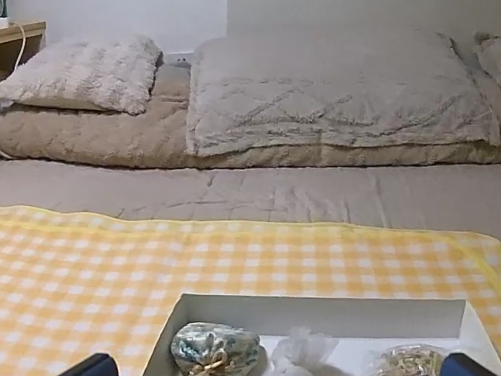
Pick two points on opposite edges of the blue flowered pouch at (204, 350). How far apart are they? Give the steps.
Actual span: about 8.6 cm
Edges: (170, 348), (258, 354)
Apparent span = sqrt((258 - 170)^2 + (354 - 348)^2) = 88 px
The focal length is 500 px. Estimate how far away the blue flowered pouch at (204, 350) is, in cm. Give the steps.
Distance from the camera = focal length * actual span / apparent span = 500 * 8.6 / 88 = 48.9 cm
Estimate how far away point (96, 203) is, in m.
0.874
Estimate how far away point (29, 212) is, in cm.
80.6
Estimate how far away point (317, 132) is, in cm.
104.6
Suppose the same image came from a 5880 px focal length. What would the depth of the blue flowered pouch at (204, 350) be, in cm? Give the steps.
Distance from the camera = focal length * actual span / apparent span = 5880 * 8.6 / 88 = 574.6 cm
